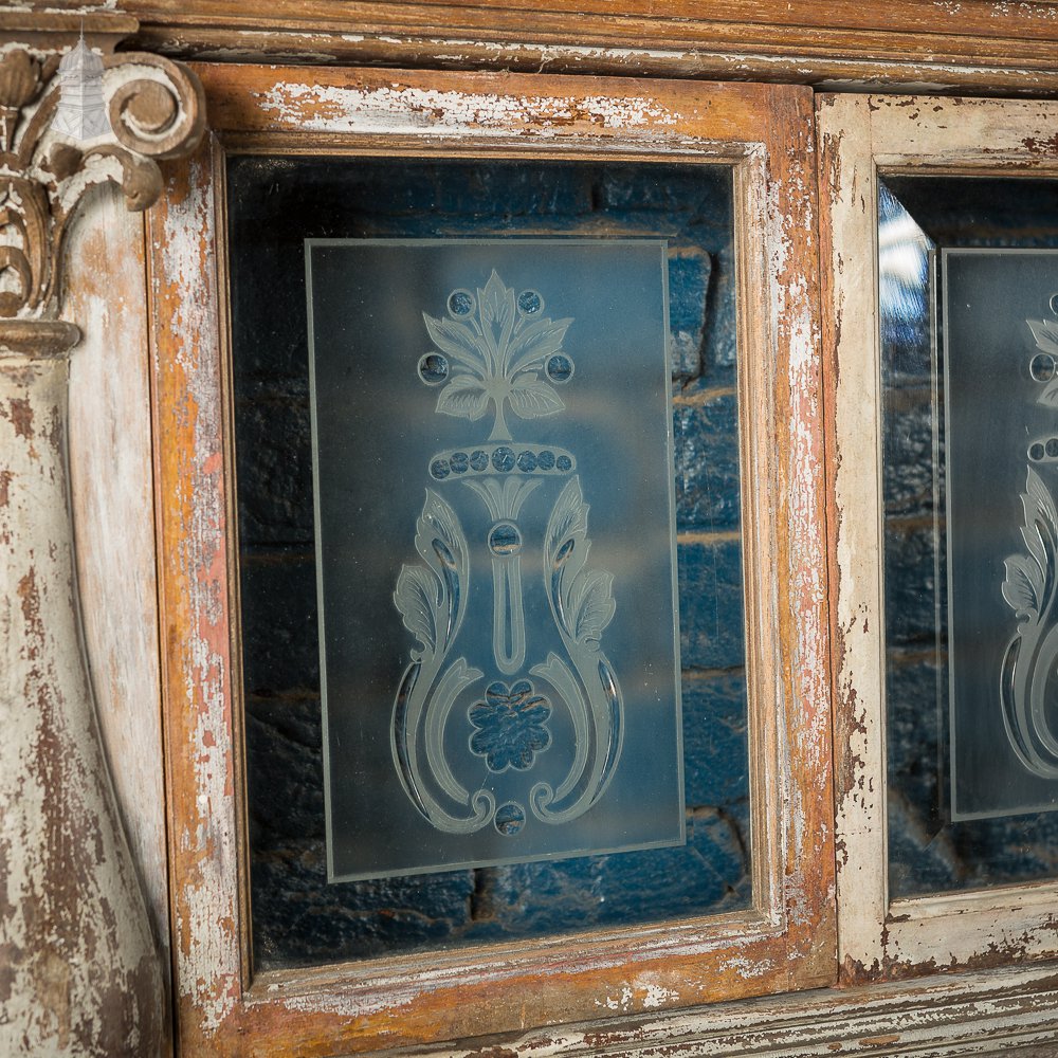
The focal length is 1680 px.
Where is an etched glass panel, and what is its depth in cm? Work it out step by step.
Pixel: (290, 543)
Opposite edges: (474, 943), (480, 162)
Apparent size = sqrt((480 - 474)^2 + (943 - 162)^2) = 781 px
Actual size: about 39.0 cm
Distance = focal length * actual size / apparent size = 1680 * 39.0 / 781 = 83.9 cm
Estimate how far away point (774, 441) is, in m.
0.860
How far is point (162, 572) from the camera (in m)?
0.794
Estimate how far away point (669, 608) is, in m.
0.865
